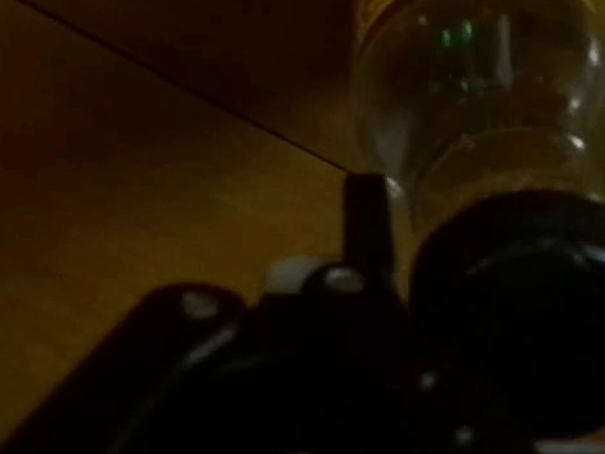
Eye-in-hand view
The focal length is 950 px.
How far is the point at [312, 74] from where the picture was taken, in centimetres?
34.4cm.
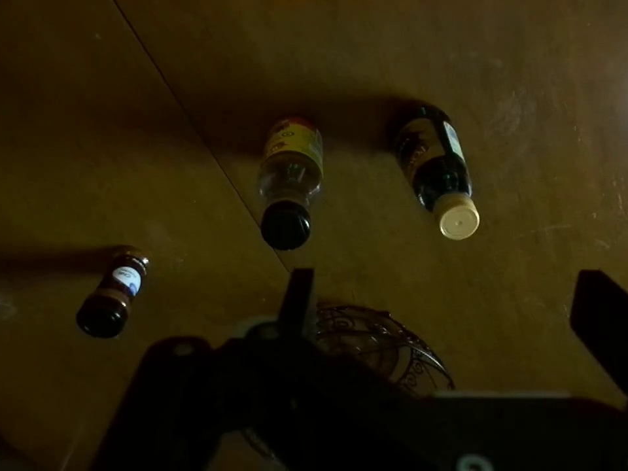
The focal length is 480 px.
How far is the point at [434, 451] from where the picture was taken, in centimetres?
7.0cm.
